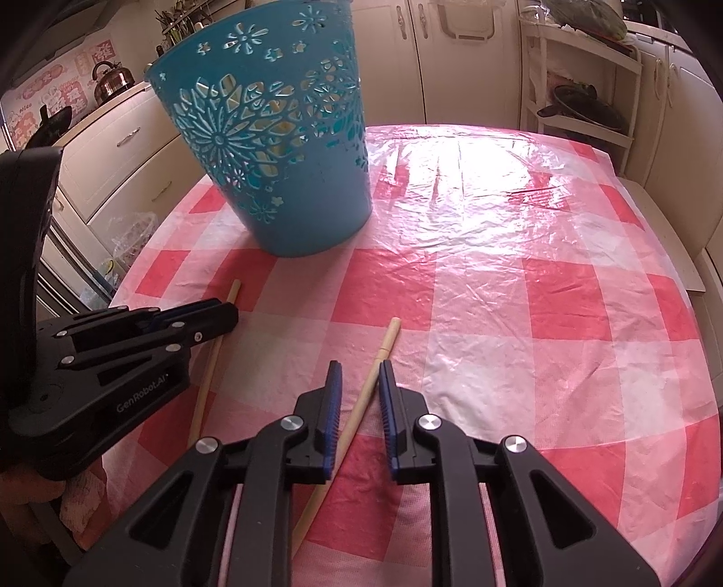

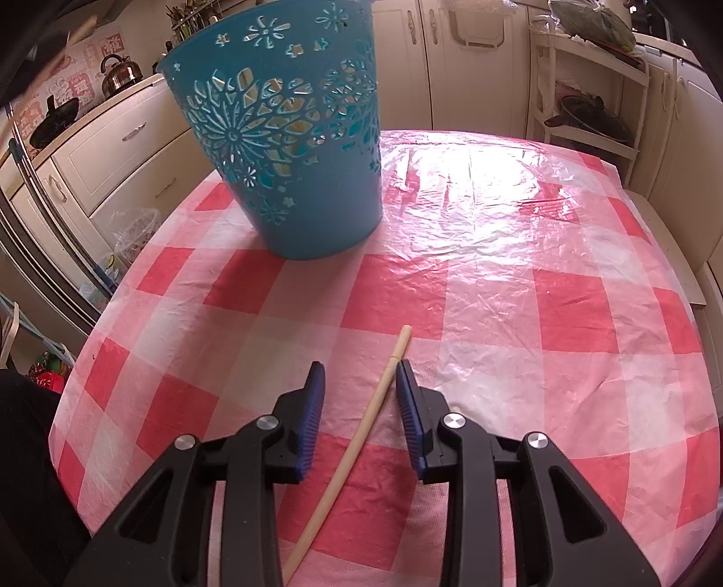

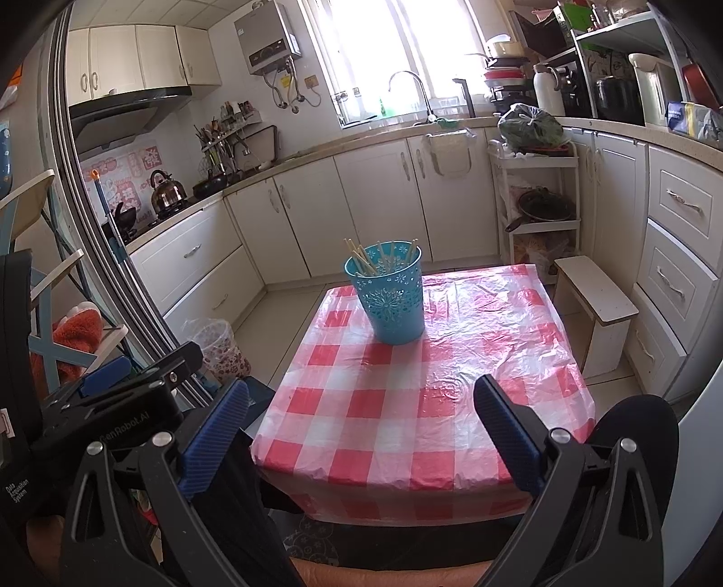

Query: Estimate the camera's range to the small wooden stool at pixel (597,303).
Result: approx. 62.1 centimeters
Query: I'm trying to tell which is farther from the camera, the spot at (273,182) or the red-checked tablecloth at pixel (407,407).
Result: the spot at (273,182)
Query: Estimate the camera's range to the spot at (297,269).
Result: approx. 170.6 centimeters
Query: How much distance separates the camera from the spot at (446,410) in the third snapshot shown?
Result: approx. 36.9 centimeters
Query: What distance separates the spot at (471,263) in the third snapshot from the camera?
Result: approx. 141.6 centimeters
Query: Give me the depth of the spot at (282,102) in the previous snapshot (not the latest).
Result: approx. 9.6 centimeters
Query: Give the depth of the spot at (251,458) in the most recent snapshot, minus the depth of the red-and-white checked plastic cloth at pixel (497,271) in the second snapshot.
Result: 20.9 centimeters
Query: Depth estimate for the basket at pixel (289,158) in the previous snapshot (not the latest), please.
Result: approx. 12.2 centimeters
